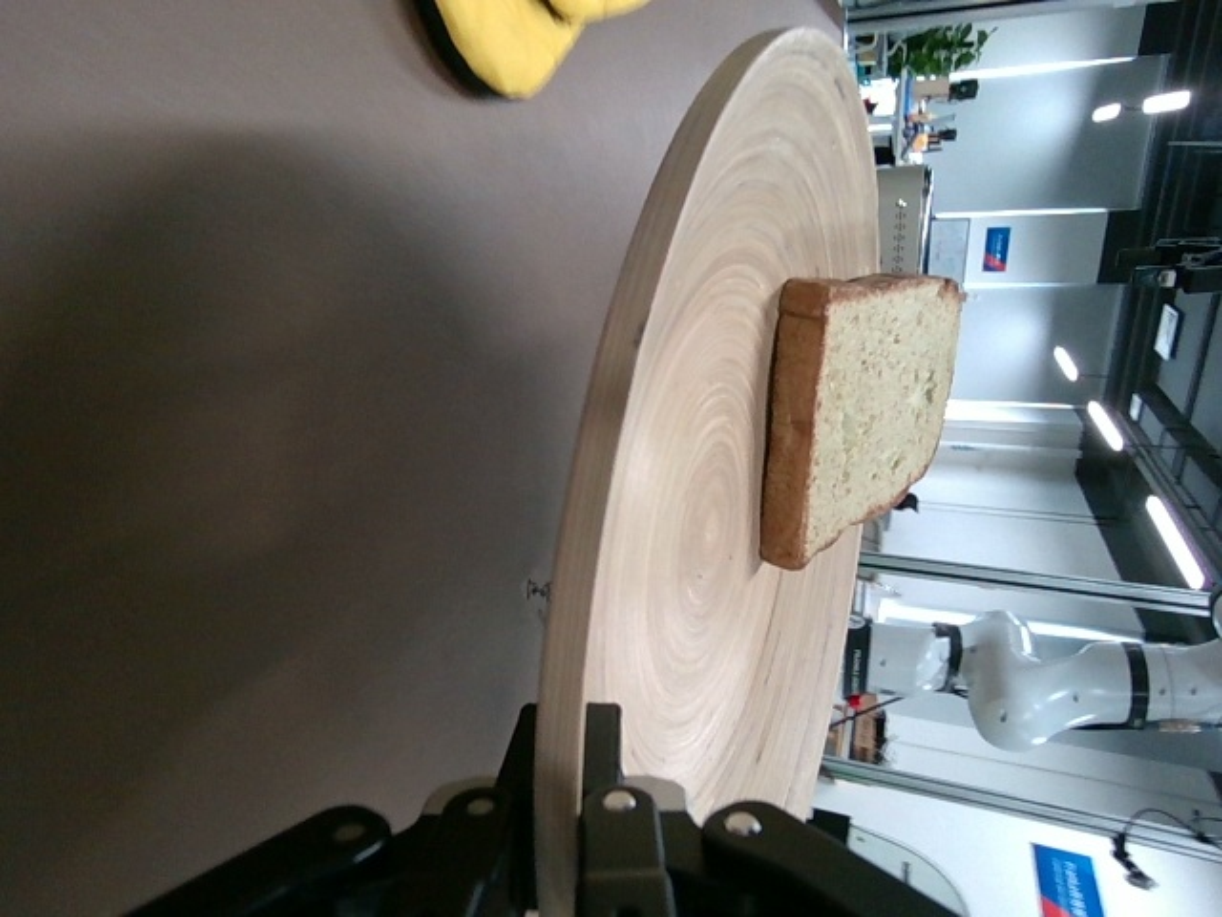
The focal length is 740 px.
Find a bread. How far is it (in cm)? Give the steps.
Pixel: (863, 358)
Edges: (846, 527), (873, 278)
Span in the image = √((873 - 846)² + (527 - 278)²) = 250 px
Actual span ≈ 9.8 cm
Distance from the camera = focal length · actual span / span in the image = 740 · 9.8 / 250 = 29.0 cm
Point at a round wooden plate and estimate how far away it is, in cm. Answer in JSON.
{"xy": [715, 644], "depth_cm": 25.7}
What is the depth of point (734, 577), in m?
0.27
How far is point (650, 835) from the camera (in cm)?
10.9
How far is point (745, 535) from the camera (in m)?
0.27
